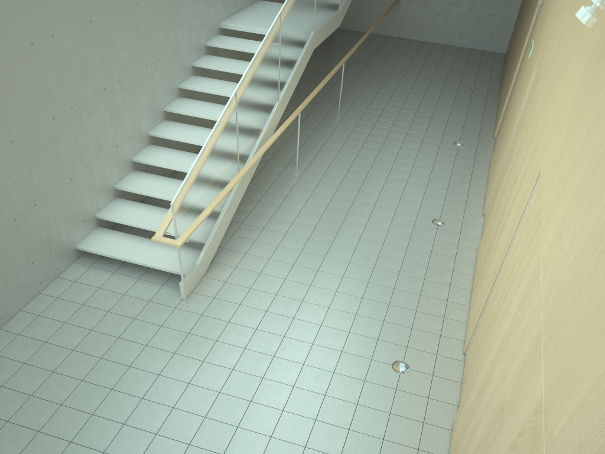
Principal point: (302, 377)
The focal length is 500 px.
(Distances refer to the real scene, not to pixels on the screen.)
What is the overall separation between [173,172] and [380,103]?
505 centimetres

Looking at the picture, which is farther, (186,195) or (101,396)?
(186,195)

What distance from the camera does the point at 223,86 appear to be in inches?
287

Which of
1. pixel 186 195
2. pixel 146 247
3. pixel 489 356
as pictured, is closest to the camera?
pixel 489 356

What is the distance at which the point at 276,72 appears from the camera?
6611 mm

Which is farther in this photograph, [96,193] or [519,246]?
[96,193]

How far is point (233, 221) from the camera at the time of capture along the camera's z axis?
6931 mm

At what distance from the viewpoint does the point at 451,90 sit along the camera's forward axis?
36.4 ft

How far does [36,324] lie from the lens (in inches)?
210

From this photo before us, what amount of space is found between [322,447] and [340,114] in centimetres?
783

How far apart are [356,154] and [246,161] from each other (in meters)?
2.92

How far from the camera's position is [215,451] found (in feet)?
14.4

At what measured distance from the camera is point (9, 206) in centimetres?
495

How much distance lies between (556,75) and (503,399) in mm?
3159

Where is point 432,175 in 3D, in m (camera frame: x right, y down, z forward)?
(2.12, -3.30, 8.21)

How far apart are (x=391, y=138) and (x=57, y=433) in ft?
25.5

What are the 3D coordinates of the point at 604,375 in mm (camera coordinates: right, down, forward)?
(1013, -8, 1683)

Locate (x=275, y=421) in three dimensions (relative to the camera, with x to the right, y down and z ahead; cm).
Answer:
(-25, 41, 464)

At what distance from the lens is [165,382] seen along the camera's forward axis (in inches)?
192

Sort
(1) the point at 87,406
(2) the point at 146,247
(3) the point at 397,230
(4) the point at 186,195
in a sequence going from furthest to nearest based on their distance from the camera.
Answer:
(3) the point at 397,230
(2) the point at 146,247
(4) the point at 186,195
(1) the point at 87,406

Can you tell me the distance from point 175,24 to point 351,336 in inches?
200

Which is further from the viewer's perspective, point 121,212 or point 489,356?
point 121,212

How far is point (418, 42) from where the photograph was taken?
13.5m
